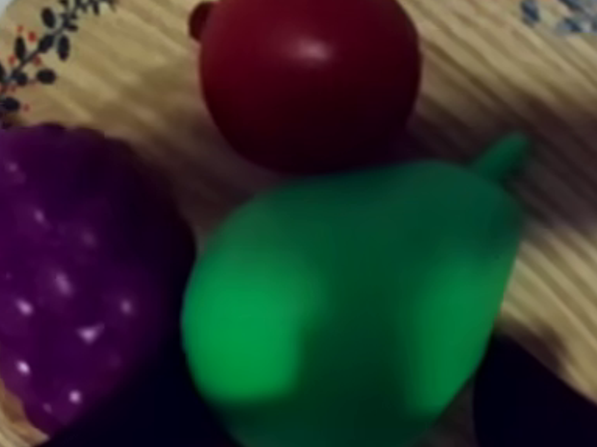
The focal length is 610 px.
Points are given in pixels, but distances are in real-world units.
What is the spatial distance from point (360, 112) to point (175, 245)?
59 mm

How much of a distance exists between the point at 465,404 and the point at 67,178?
12.6cm

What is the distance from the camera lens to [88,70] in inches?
6.93

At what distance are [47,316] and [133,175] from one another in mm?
43

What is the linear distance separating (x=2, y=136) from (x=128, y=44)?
1.97 inches

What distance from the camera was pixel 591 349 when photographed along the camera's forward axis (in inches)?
6.10

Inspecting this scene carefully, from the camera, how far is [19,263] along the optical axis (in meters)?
0.135

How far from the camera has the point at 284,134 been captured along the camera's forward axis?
0.126 meters

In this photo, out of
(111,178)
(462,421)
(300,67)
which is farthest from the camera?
(462,421)

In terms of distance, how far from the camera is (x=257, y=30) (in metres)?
0.122

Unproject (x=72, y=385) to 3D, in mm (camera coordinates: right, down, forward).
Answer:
(-56, 39, 137)

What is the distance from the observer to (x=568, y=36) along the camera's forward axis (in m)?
0.142

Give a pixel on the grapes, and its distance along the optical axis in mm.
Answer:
(63, 281), 133 mm

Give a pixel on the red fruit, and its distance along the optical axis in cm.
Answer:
[303,63], 12.0 cm

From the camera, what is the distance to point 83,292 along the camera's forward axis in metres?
0.134

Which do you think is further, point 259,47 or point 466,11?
point 466,11

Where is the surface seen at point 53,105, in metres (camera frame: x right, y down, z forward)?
(-0.079, -0.038, 0.180)

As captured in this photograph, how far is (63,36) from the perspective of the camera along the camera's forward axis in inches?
6.89

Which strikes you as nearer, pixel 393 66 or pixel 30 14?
pixel 393 66

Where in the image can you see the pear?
(345, 312)
